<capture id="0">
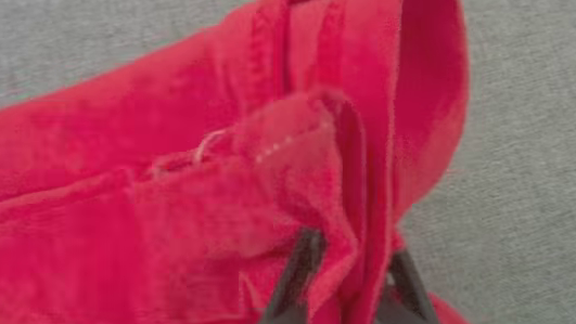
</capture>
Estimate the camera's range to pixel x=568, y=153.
around 0.189 metres
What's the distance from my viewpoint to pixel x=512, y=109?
around 0.192 metres
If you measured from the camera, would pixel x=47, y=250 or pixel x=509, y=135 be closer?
pixel x=47, y=250
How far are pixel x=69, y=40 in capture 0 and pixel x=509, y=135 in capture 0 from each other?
around 0.161 metres
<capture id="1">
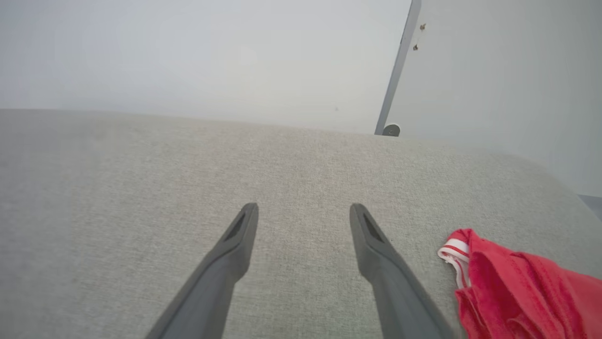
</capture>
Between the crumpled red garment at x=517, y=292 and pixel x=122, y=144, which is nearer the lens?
the crumpled red garment at x=517, y=292
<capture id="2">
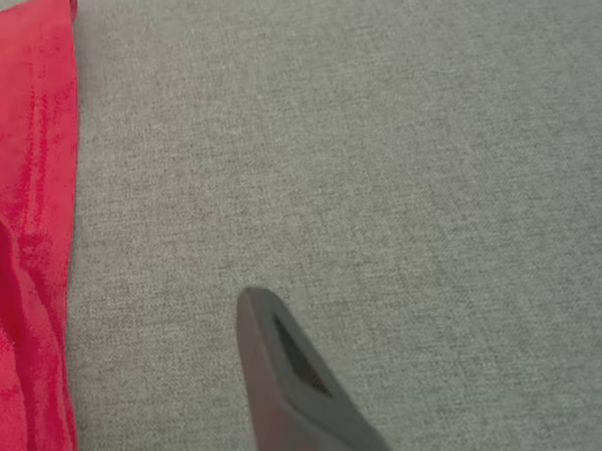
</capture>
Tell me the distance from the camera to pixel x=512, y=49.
around 0.274 metres
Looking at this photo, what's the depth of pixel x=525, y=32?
around 0.281 metres
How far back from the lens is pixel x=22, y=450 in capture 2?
around 0.155 metres
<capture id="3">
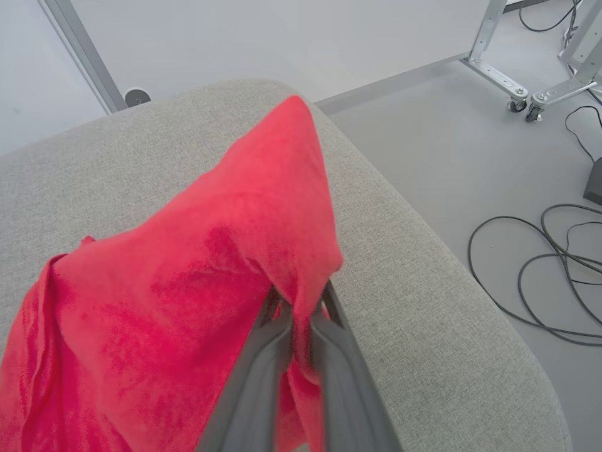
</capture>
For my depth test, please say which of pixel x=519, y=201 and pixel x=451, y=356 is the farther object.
pixel x=519, y=201
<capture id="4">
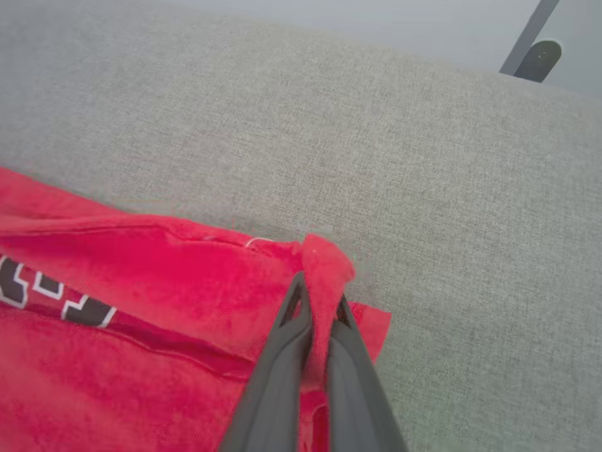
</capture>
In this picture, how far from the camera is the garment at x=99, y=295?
around 0.165 metres
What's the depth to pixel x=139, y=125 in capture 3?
around 0.343 metres
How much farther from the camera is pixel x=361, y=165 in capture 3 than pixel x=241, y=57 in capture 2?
0.069 metres
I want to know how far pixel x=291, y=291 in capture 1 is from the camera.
around 0.174 metres
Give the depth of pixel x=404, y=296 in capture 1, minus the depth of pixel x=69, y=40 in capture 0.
-0.126 metres
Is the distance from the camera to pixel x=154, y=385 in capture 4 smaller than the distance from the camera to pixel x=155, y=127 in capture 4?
yes
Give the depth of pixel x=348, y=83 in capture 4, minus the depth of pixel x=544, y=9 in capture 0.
0.040 metres
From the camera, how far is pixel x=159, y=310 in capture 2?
around 0.195 metres
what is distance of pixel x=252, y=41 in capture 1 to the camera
around 0.459 metres
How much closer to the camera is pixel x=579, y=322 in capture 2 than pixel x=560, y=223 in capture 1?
0.040 metres
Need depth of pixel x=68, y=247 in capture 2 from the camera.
around 0.200 metres
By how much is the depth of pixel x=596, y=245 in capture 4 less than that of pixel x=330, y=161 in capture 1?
0.112 metres
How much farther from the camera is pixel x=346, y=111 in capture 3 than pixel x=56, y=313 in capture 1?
0.809 metres
